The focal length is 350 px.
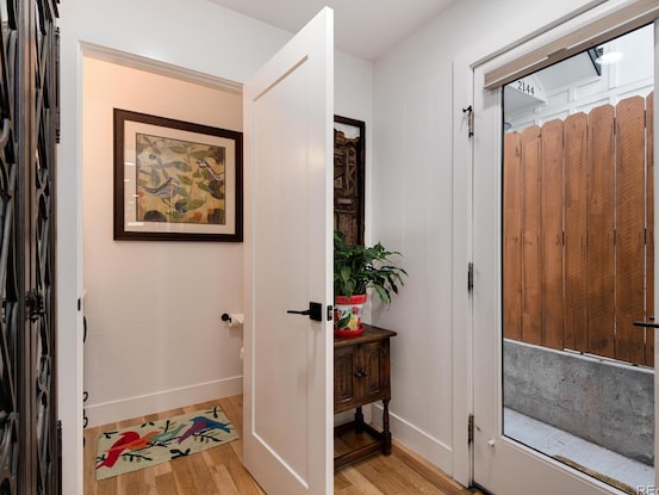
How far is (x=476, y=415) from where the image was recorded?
1.80m

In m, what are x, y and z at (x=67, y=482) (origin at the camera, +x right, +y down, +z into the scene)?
(-1.16, 1.04, 1.57)

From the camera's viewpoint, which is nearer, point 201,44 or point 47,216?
point 47,216

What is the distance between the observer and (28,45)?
720 mm

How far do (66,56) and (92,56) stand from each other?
123 millimetres

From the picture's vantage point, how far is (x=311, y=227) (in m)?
1.47

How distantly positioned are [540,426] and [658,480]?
45cm

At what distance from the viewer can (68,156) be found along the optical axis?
1.58 meters

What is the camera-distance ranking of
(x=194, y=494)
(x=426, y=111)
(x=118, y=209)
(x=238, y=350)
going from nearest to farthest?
(x=194, y=494)
(x=426, y=111)
(x=118, y=209)
(x=238, y=350)

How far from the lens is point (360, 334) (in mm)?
2097

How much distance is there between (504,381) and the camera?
1.71 meters

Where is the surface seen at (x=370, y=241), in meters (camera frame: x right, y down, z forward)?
(0.29, -0.04, 2.50)

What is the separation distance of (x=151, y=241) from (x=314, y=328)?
5.57ft

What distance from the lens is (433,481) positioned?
1857 mm

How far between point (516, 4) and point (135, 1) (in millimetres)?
1809

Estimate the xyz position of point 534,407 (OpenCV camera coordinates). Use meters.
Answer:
(0.95, 0.74, 1.63)

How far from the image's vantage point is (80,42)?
1599 millimetres

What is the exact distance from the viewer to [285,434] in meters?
1.65

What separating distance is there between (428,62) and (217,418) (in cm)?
272

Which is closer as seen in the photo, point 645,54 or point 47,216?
point 47,216

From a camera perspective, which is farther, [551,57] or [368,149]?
[368,149]

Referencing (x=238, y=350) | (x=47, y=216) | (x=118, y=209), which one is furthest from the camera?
(x=238, y=350)

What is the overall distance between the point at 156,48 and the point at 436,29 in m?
1.52
